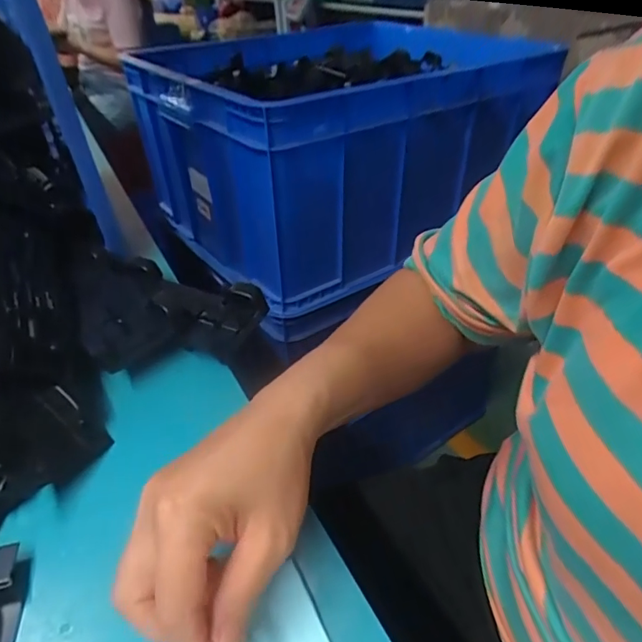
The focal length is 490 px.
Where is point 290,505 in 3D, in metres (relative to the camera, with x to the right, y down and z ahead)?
(-0.014, 0.087, 0.231)

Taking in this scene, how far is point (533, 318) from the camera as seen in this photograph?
28.8 centimetres

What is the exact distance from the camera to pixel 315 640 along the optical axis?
251mm

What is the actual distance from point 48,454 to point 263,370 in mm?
425

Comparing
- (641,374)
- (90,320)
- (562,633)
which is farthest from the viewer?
(90,320)

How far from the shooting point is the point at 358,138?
0.624 meters

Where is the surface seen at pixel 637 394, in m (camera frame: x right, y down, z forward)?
(0.147, 0.034, 0.228)

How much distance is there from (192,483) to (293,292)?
1.614ft

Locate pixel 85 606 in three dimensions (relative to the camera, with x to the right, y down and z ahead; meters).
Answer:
(-0.131, 0.159, 0.274)

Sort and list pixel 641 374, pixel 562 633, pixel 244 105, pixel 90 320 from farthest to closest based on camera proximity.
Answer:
pixel 244 105 → pixel 90 320 → pixel 562 633 → pixel 641 374

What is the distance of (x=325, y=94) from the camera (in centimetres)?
55.7

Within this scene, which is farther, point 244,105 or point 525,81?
point 525,81

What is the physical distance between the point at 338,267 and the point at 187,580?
0.545m

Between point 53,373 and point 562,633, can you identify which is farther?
point 53,373

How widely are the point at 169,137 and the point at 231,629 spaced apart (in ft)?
2.188

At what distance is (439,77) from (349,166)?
0.540ft

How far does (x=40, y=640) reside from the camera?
26.2 centimetres

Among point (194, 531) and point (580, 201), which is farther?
point (580, 201)

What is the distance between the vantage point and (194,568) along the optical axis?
0.206m

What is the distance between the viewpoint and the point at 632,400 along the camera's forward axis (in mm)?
229

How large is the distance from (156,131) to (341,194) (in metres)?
0.311

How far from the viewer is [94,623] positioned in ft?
0.878

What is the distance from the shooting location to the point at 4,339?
1.184 feet
